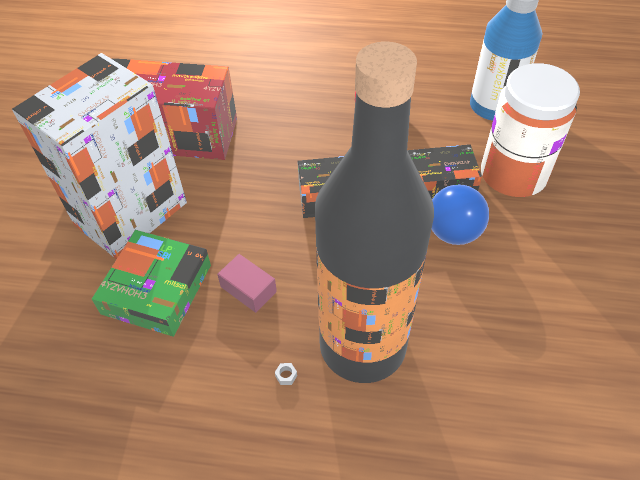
Is the bottle @ <373, 226> more distant from the camera than 80 cm?
No

The nut @ <284, 368> — depth? Answer in cm. No need to be exact.
About 54 cm.

what is distance of the block @ <247, 282> to the camera
Answer in cm. No need to be exact.
It's about 57 cm away.

From where this photo was taken, how far away is the jar @ <529, 129>? Answer in cm. No need to be exact.
I'd estimate 57 cm.

Given 40 cm, is the spot at <557, 73> nearer the camera than that?
No

The spot at <75, 93> nearer to the lens than the spot at <139, 44>?
Yes

please estimate depth for the spot at <32, 117>
Answer in cm. No need to be exact.
51 cm from the camera.

